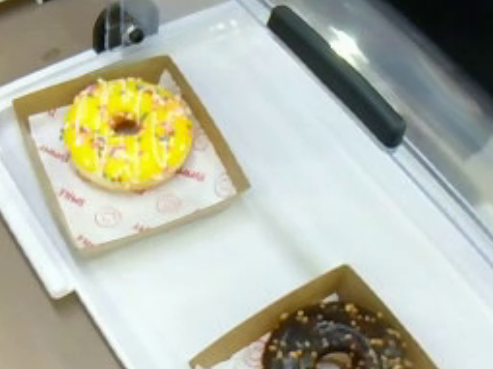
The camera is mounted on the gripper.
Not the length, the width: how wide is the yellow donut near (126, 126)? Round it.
9 cm

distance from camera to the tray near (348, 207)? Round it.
Its depth is about 52 cm.

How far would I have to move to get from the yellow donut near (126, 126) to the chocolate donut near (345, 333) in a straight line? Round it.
Best guess: 22 cm.

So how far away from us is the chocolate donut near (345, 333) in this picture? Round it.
Its depth is about 43 cm.

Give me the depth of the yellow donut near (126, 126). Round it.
Roughly 50 cm from the viewpoint.

